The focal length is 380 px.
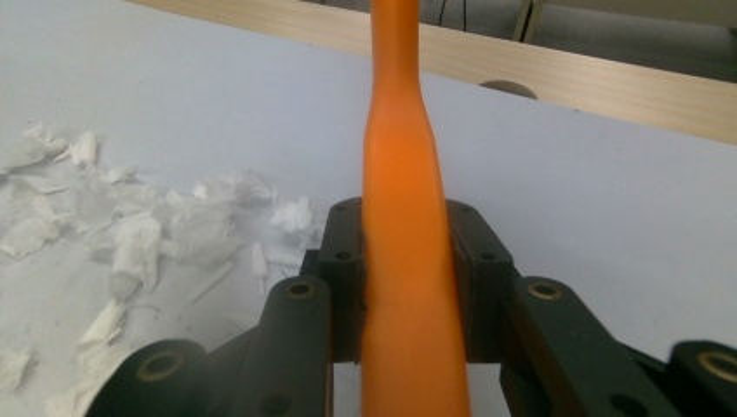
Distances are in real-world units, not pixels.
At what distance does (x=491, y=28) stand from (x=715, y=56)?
656 mm

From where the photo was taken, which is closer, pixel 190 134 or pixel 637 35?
pixel 190 134

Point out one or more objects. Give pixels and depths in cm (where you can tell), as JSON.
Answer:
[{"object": "brush handle", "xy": [404, 235]}, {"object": "scraps", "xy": [122, 226], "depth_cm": 19.2}]

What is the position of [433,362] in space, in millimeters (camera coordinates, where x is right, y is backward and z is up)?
(13, -71, -29)

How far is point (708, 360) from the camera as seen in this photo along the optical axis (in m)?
0.056

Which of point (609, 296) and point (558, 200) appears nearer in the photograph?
point (609, 296)

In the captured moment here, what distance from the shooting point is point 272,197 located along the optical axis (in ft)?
0.670

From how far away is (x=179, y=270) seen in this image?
0.180 m

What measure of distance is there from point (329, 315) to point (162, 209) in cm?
17.3

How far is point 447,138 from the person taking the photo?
8.89 inches

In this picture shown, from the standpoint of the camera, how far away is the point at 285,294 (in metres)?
0.070

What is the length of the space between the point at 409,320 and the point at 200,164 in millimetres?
189

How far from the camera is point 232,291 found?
17.2 cm

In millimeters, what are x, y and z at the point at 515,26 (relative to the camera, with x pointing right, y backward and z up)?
(496, -1252, 609)

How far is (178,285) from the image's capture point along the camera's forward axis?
0.175m

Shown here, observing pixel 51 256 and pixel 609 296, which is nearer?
pixel 609 296

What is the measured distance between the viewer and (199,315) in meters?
0.166

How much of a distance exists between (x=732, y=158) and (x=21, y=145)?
424mm
